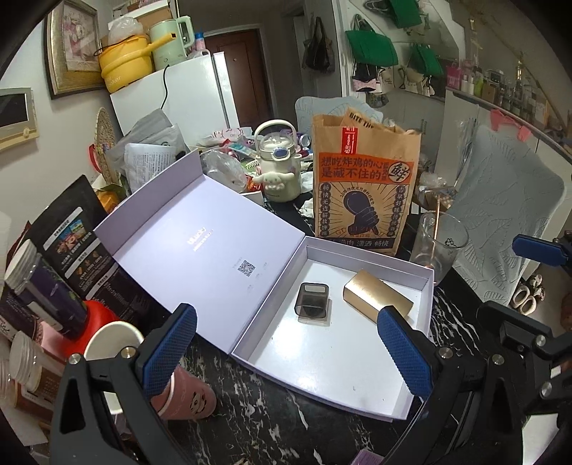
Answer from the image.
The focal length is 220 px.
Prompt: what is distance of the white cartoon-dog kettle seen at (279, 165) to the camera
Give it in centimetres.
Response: 45.5

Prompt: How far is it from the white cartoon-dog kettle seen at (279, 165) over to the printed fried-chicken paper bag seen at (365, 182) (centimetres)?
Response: 22.4

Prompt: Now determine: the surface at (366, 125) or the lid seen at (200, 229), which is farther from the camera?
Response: lid seen at (200, 229)

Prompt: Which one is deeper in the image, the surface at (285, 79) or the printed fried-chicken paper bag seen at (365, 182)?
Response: surface at (285, 79)

